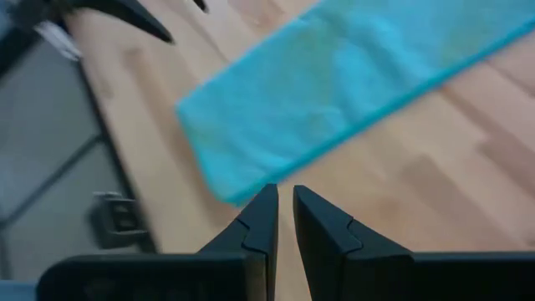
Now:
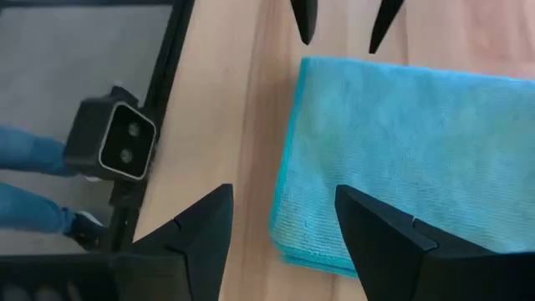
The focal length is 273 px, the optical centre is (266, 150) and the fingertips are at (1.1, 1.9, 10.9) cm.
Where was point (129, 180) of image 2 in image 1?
[140, 236]
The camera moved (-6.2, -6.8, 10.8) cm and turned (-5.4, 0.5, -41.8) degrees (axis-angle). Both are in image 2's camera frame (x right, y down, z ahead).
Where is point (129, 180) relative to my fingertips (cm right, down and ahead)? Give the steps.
Same point in image 1: (140, 236)
Lens distortion: small
With the camera's turn undone = (140, 236) rotated by (5.4, -0.5, 41.8) degrees = (122, 106)
Parallax in y = 106 - 180 = -74 px
Pixels from centre = 106 - 150 = -44 px
Depth = (focal length × move down - pixels from centre × move ahead) / parallax = (273 × (-6.8) - (-44) × 10.8) / (-74) = (-1856.4 - (-475.2)) / (-74) = -1381.2 / (-74) = 18.7 cm
Right of the camera = (x - centre x) × depth / focal length = (129 - 266) × 18.7 / 273 = -9.4 cm
Down from the camera = (y - centre y) × depth / focal length = (180 - 150) × 18.7 / 273 = 2.1 cm
From the fingertips = (right, down, depth) - fingertips = (-9.4, 2.1, 18.7) - (1.1, 1.9, 10.9) = (-10.5, 0.2, 7.8) cm
Between the fingers? no
